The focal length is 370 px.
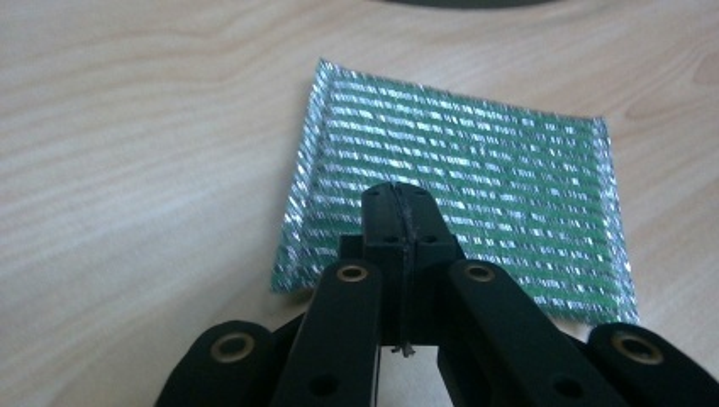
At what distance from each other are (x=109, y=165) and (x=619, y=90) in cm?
23.9

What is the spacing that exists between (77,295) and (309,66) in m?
0.125

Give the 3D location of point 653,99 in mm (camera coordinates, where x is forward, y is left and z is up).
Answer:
(191, -154, 55)

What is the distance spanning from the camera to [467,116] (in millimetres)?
166

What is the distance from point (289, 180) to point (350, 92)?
4.9 cm

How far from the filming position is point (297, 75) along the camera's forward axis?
16.4cm

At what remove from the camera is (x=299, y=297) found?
5.07 inches

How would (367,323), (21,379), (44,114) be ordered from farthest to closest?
1. (44,114)
2. (21,379)
3. (367,323)

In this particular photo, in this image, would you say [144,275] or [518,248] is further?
[518,248]

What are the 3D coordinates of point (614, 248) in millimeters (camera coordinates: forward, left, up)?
(155, -108, -19)

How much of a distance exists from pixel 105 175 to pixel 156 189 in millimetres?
19

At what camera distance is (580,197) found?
0.160 metres

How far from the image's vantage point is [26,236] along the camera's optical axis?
0.123 m

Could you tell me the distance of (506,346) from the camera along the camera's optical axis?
54mm

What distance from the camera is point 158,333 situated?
0.118 m

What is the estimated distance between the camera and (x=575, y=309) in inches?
5.59

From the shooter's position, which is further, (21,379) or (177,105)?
(177,105)

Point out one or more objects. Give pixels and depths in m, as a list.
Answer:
- pouch [492, 160]: 0.160 m
